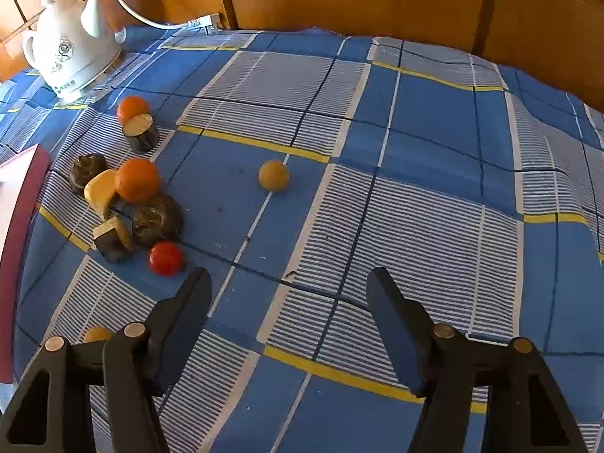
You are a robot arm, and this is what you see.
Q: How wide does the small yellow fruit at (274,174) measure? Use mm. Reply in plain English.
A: I'd say 23 mm.
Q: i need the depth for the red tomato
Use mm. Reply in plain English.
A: The depth is 189 mm.
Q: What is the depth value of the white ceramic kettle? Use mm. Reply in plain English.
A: 321 mm, roughly.
